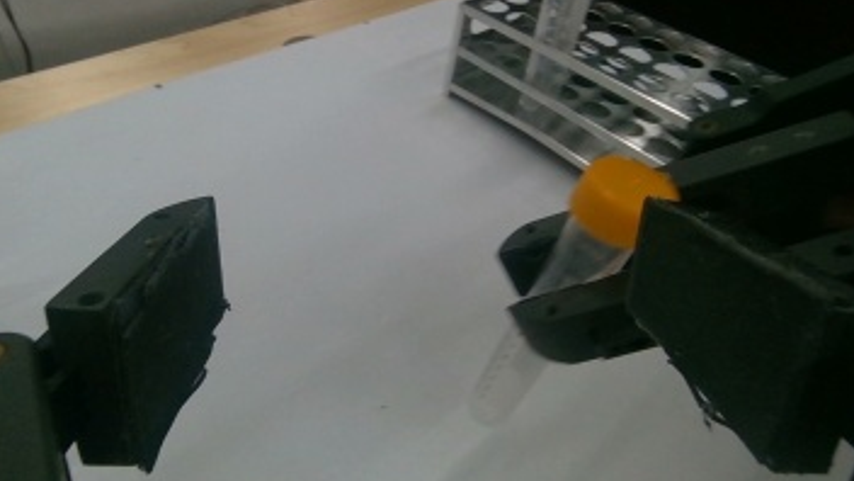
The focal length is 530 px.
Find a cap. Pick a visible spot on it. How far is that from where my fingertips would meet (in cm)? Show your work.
Where the fingertips would meet: at (415, 253), depth ≈ 11.4 cm
Cap: at (619, 180), depth ≈ 11.7 cm
Forward = object depth − fingertip depth = 11.7 − 11.4 = 0.3 cm
Right of the fingertips ≈ 4.6 cm
Down from the fingertips ≈ -1.6 cm
Distance = √(forward² + right² + down²) = √(0.3² + 4.6² + (-1.6)²) = 4.9 cm
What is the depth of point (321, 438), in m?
0.215
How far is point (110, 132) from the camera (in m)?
0.341
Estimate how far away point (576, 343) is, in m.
0.131
